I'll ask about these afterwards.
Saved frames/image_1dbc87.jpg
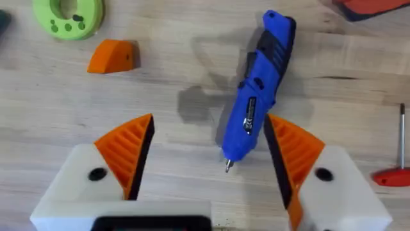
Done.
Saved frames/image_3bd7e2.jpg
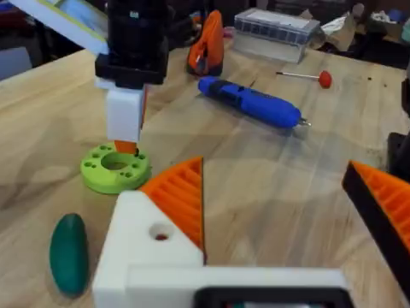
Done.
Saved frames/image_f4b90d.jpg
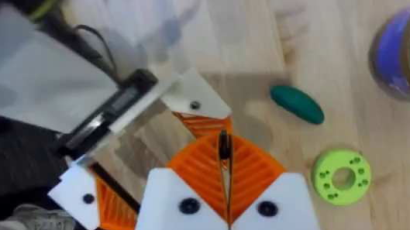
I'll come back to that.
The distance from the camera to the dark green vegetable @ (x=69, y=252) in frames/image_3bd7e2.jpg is 28.8 cm.
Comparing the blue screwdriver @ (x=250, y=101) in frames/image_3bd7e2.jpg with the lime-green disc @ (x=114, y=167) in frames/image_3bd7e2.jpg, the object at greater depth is the blue screwdriver.
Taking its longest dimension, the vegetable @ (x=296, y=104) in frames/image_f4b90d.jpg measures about 9.2 cm.
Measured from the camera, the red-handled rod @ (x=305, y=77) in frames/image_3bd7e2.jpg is 73.4 cm away.
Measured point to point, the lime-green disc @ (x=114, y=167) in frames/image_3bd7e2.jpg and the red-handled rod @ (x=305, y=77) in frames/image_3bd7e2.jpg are 51.9 cm apart.
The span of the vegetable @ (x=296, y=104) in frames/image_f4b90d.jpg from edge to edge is 3.5 cm.
